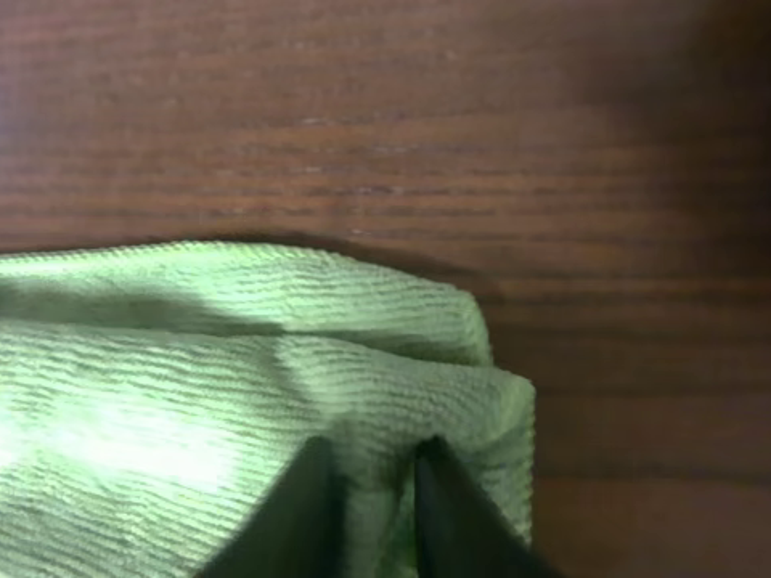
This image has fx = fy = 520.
How far to the left or right of where the gripper is pointing is the green cloth at (101,387), in inches? Return JSON. Use signs: + is right. -> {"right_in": -2.2}
Distance the end effector must still advance to come level with the green cloth at (101,387), in inches? Return JSON. -> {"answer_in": 0.7}
